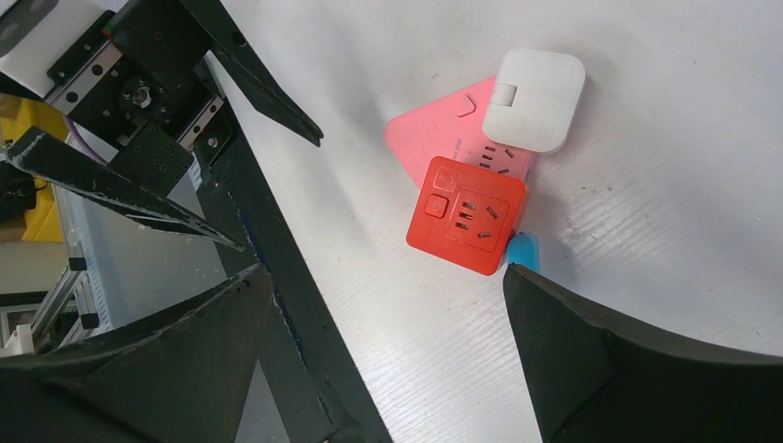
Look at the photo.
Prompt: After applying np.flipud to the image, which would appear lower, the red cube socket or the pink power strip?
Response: the pink power strip

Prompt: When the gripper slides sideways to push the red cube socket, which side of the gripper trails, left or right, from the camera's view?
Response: left

